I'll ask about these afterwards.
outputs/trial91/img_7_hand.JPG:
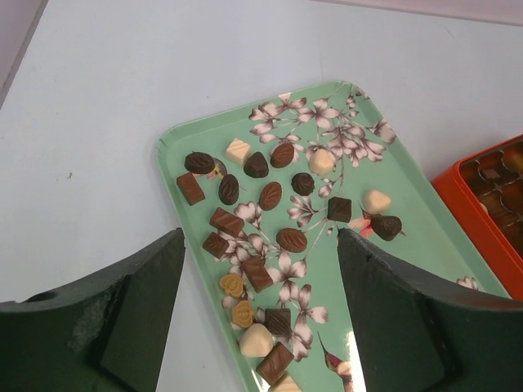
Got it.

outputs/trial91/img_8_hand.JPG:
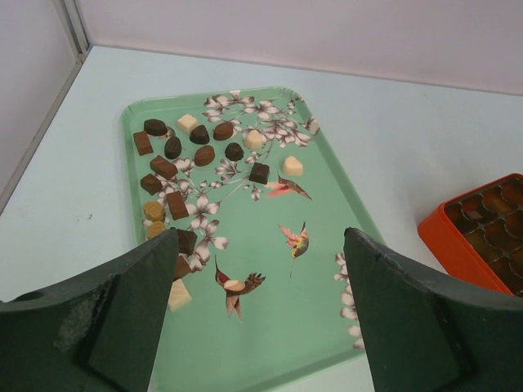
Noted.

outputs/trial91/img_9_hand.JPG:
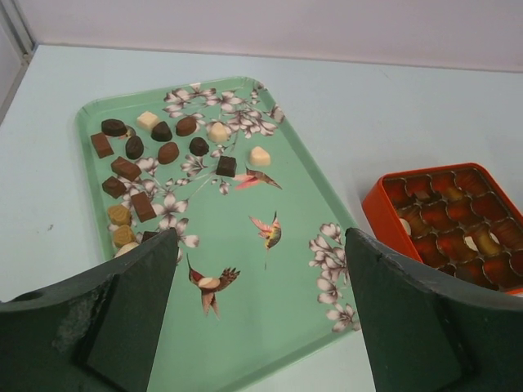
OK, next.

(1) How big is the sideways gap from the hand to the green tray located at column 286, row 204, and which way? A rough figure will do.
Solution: right 3 cm
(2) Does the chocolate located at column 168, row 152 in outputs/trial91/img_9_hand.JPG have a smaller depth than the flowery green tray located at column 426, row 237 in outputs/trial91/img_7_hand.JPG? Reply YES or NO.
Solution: NO
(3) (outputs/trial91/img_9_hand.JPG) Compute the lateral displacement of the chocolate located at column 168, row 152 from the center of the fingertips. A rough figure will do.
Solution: left 13 cm
